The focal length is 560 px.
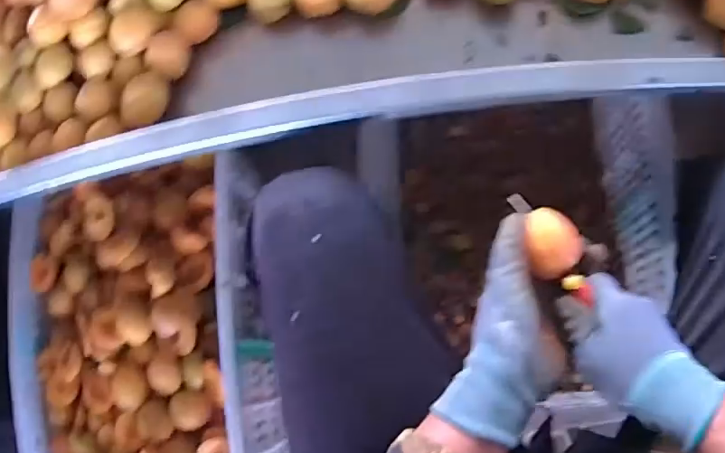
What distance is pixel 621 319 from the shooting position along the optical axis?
13.95 inches

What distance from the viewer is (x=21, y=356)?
658 millimetres

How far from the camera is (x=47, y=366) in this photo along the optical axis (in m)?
0.65

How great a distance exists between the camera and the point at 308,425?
1.291 ft

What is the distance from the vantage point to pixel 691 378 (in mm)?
316

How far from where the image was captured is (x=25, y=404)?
2.093 feet

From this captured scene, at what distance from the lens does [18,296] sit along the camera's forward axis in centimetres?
67.6

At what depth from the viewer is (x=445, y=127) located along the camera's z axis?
88.5cm

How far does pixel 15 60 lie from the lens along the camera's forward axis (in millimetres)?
494
